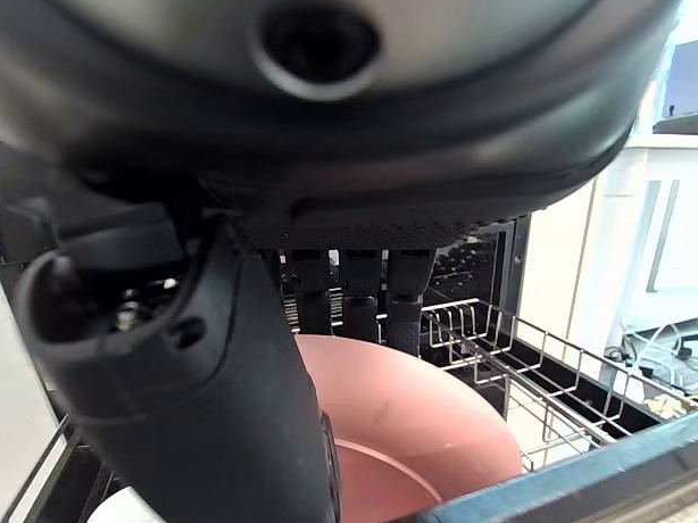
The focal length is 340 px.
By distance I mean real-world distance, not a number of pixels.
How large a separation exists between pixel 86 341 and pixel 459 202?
0.064 metres

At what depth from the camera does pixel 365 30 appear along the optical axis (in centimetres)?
4.4

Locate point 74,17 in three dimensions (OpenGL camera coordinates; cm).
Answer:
(-3.1, 2.8, -3.9)

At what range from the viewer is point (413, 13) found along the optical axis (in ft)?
0.140

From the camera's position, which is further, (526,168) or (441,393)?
(441,393)

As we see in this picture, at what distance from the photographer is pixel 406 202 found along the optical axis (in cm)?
6.5

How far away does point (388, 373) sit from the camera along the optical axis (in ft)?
0.474

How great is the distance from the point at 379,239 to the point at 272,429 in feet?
0.155

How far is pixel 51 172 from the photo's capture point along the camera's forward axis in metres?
0.071

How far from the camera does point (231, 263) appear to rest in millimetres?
58

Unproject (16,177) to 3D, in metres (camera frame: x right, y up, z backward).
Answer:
(-0.067, 0.017, -0.069)

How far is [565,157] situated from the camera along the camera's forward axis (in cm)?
6.1

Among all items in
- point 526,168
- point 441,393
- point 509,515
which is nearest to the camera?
point 526,168

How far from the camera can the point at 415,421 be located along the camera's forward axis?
14.3 cm

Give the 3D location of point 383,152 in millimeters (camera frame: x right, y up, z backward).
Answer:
(6, 18, -57)

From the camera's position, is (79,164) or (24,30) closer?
(24,30)

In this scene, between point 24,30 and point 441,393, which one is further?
point 441,393

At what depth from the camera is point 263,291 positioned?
0.065m

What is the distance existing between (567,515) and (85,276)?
14.9 centimetres

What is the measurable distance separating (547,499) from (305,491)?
9.0 cm

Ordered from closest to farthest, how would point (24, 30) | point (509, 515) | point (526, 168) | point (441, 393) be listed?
point (24, 30), point (526, 168), point (509, 515), point (441, 393)

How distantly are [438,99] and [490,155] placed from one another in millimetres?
15

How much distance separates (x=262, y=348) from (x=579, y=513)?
124 mm
